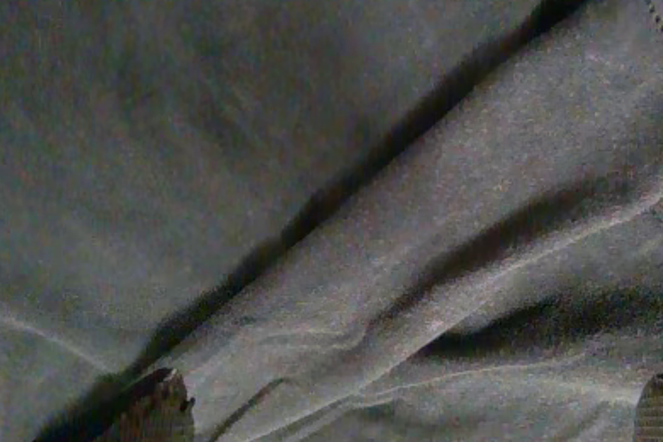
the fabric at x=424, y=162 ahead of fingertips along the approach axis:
7.6 centimetres
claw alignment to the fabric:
Right 0.3 centimetres and up 1.4 centimetres
